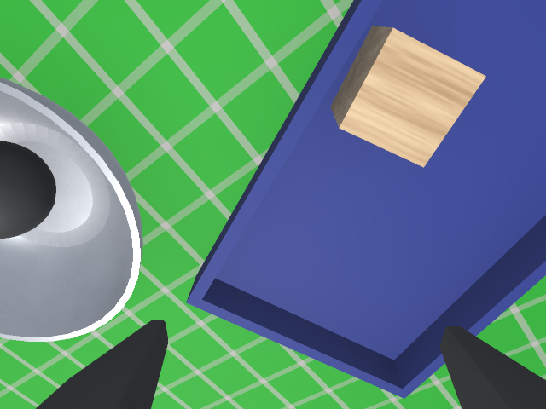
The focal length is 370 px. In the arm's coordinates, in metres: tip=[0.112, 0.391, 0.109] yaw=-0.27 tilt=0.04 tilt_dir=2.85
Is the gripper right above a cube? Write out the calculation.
Cube: pixel (403, 95)
Going straight down, the gripper lands at: (300, 223)
Error right in the picture ≈ 0.031 m
Error up in the picture ≈ 0.071 m
Picture right, in the arm's axes = (cos(yaw), sin(yaw)) = (cos(-0.27), sin(-0.27)) = (0.964, -0.267)
Picture up, in the arm's axes = (-sin(yaw), cos(yaw)) = (0.267, 0.964)
Move = error right × picture right + error up × picture up = 0.031 × (0.964, -0.267) + 0.071 × (0.267, 0.964) = (0.049, 0.060) m
Target = tip + move = (0.112, 0.391) + (0.049, 0.060) = (0.161, 0.451) m
Length of the move = √(0.049² + 0.060²) = 0.077 m
Lined up (within 0.02 m)? 0.077 ≥ 0.02, so no
